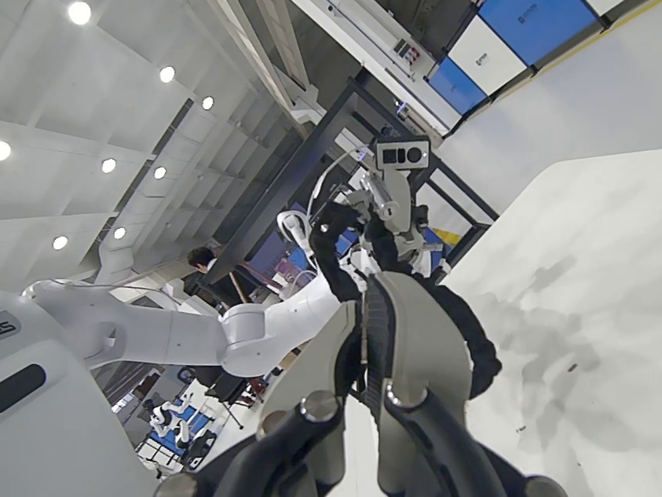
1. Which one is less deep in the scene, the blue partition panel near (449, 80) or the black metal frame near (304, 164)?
black metal frame
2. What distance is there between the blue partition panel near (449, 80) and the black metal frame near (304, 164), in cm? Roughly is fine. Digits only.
553
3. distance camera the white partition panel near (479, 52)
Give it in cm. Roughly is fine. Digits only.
504
